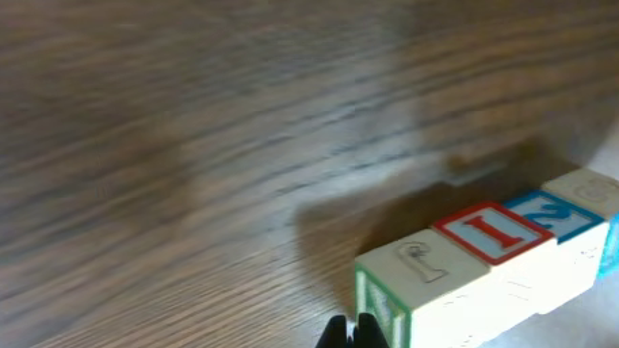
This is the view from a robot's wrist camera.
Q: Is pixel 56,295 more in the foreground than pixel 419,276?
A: Yes
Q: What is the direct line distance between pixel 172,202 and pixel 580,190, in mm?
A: 153mm
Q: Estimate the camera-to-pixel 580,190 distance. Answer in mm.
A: 166mm
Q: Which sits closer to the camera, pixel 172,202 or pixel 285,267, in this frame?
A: Pixel 172,202
